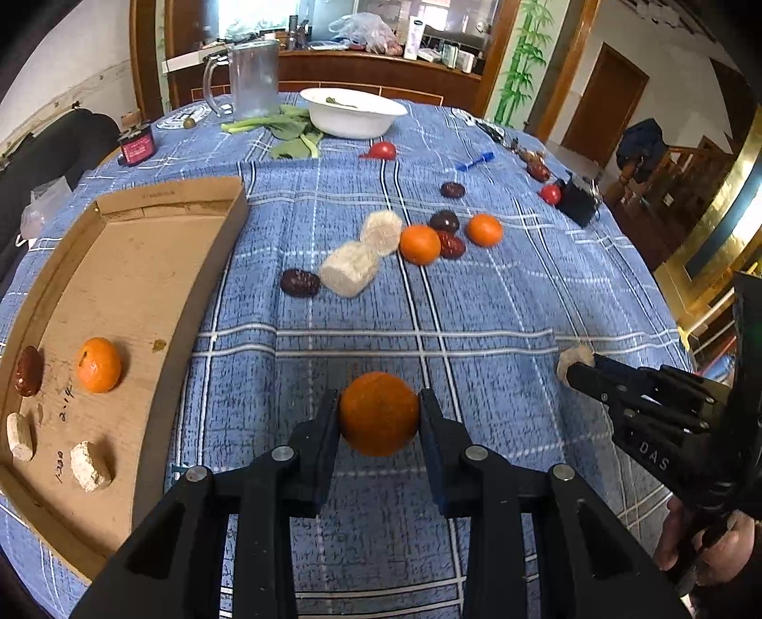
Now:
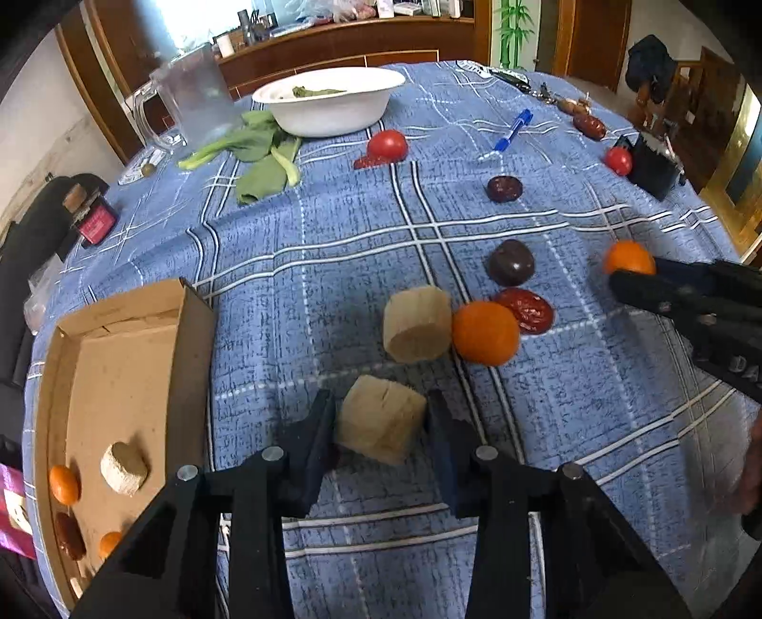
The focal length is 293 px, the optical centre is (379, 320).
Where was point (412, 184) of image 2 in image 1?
[392, 176]
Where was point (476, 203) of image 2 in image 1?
[432, 195]
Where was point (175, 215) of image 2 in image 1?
[216, 158]
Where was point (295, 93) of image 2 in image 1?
[327, 101]
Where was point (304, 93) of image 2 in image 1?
[333, 102]
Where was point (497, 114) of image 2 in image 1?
[466, 151]
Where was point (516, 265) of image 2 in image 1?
[447, 222]
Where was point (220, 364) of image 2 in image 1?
[245, 239]
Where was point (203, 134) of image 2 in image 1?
[247, 109]
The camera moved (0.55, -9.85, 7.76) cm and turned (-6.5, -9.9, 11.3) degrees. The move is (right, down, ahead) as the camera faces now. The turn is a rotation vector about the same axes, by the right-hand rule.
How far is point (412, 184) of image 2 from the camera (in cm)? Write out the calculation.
In image 1: (392, 176)
Lens distortion: too large to triangulate
Depth ≈ 19.8 cm
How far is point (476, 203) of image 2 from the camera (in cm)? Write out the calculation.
In image 1: (432, 195)
Lens distortion: too large to triangulate
Depth ≈ 18.6 cm
